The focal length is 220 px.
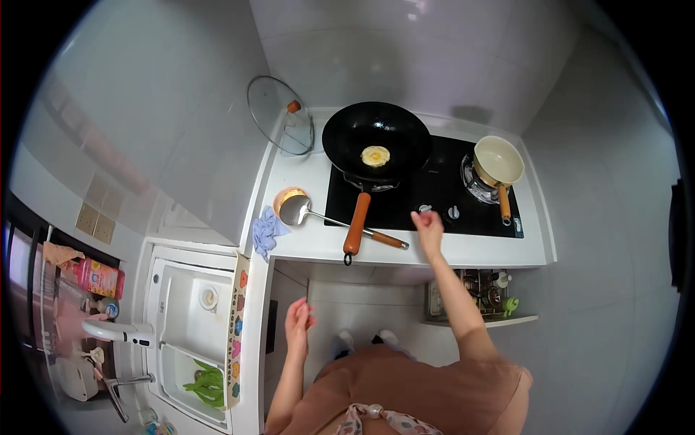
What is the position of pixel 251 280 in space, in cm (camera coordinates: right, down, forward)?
(-28.5, 14.0, 61.5)

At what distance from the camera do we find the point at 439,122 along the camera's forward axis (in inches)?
28.68

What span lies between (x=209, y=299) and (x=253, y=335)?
425mm

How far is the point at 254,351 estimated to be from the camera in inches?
21.02

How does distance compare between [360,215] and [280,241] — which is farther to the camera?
[280,241]

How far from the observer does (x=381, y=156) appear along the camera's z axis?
0.669 metres

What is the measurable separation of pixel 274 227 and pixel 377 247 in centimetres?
31.1

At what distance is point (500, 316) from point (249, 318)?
0.964m

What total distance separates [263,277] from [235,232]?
15.8 centimetres

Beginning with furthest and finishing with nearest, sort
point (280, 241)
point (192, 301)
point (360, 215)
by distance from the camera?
point (192, 301) → point (280, 241) → point (360, 215)

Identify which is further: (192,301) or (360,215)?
(192,301)

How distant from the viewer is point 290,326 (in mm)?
436

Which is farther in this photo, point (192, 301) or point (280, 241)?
point (192, 301)

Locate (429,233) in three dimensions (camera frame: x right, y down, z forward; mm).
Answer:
(199, 0, 514)

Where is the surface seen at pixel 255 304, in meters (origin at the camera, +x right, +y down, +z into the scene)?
(-0.265, 0.205, 0.585)

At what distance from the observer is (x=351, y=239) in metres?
0.464

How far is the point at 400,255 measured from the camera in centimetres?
62.8

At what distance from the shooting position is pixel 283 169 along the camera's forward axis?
75.0cm

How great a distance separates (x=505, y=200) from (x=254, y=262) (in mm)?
775

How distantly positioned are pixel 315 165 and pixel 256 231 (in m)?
0.298

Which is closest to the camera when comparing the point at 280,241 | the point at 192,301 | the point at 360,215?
the point at 360,215

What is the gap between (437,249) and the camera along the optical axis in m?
0.499

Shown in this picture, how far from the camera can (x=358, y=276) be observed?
1.269 meters
